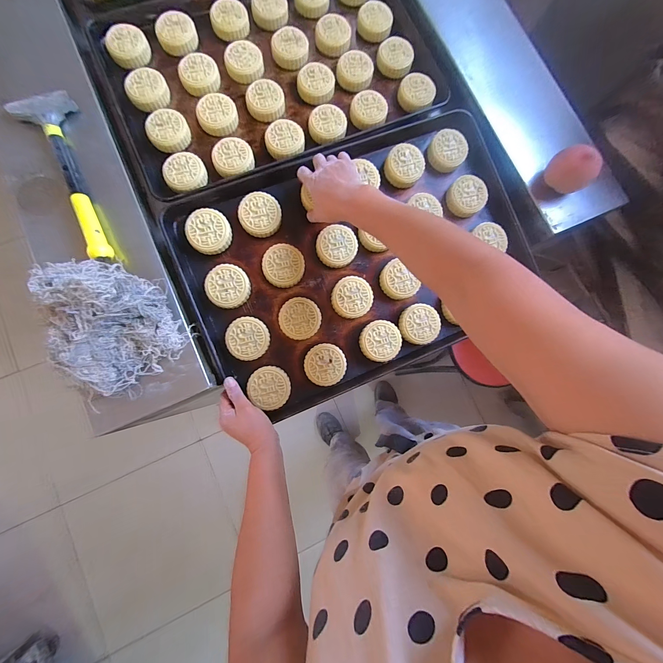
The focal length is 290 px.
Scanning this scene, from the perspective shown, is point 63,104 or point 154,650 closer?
point 63,104

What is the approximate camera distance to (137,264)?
48.8 cm

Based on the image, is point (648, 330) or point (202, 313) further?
point (648, 330)

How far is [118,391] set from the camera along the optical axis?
42.1 centimetres

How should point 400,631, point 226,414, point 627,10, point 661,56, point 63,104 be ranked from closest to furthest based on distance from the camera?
1. point 400,631
2. point 226,414
3. point 63,104
4. point 661,56
5. point 627,10

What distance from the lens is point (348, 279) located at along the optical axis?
0.500 metres

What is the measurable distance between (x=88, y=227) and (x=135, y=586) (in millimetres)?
1600

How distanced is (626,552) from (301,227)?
1.705 feet

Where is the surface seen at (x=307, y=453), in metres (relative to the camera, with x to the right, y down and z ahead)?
(-0.105, 0.537, 1.261)

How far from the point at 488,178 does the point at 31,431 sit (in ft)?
7.132

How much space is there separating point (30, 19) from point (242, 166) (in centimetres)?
46.3

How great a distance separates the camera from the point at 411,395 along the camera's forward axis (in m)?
1.282

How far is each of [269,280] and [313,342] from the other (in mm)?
132

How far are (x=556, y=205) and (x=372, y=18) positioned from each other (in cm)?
52.0

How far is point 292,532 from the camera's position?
38.8 centimetres

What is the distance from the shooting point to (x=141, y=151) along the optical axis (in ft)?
1.723

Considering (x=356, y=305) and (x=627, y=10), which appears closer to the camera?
(x=356, y=305)

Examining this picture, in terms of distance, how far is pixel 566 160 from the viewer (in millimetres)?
483

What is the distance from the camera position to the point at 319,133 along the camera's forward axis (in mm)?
541

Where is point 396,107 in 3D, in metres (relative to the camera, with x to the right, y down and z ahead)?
(0.130, -0.452, 0.579)

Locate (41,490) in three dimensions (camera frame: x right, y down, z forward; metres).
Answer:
(-1.480, 0.811, 1.468)

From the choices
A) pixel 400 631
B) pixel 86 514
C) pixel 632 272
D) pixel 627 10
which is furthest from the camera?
pixel 86 514

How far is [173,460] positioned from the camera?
4.876 ft
